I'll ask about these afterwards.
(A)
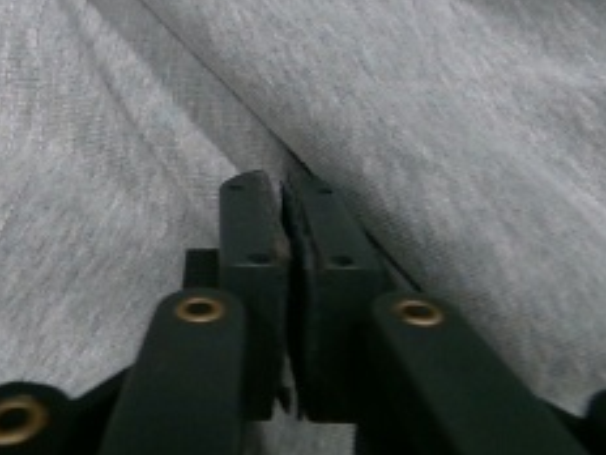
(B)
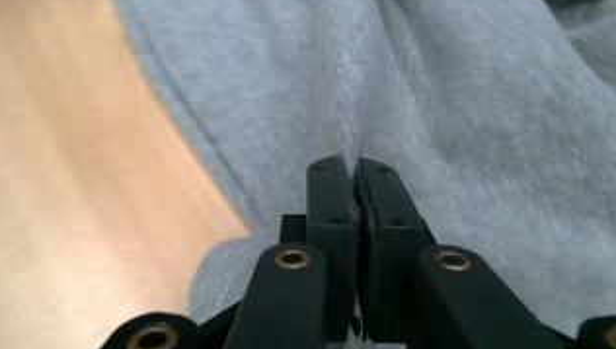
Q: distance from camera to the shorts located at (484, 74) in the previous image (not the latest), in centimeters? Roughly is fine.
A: 15
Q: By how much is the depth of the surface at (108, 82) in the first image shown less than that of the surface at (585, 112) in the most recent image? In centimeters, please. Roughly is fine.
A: 2
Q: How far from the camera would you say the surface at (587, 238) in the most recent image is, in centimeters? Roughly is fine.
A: 13
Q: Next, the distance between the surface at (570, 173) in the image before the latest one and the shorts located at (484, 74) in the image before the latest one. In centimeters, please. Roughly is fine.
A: 3
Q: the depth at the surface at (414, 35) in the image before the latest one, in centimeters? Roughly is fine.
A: 15
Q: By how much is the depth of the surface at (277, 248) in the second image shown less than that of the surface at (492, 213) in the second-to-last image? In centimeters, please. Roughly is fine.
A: 4
